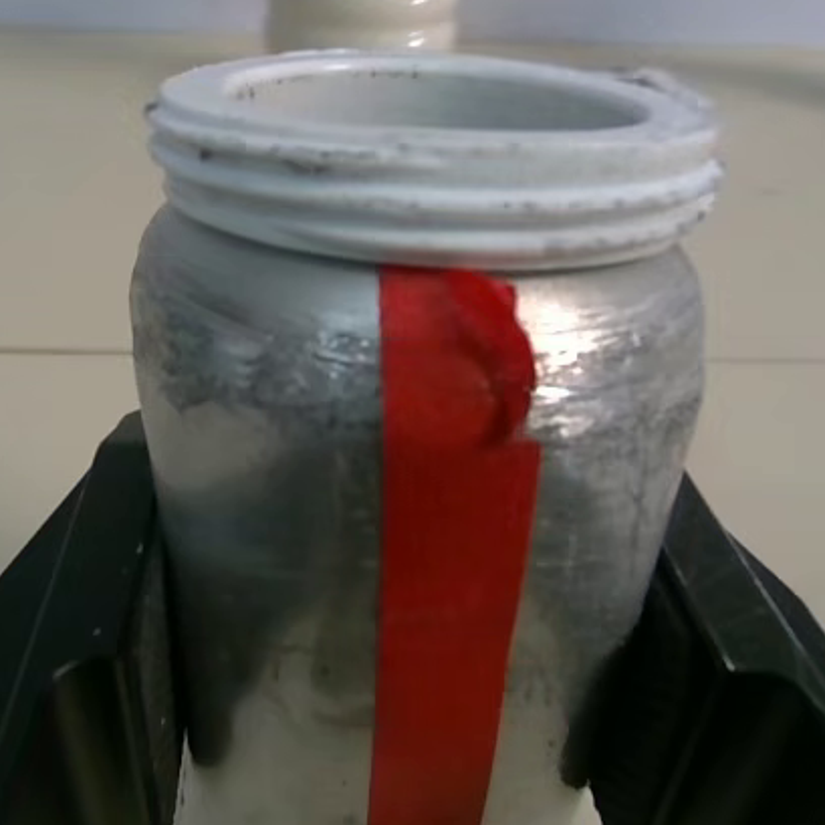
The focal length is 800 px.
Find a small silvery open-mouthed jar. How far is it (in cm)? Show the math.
Pixel: (317, 11)
Opposite edges: (269, 4), (456, 4)
Size in pixels = 456 - 269 = 187 px
Actual size ~ 10.1 cm
Depth = focal length * actual size / size in pixels = 800 * 10.1 / 187 = 43.2 cm
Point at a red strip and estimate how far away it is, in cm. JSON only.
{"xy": [460, 468], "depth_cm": 5.5}
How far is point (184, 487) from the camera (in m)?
0.062
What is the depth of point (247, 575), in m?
0.060
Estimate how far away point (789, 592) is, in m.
0.062
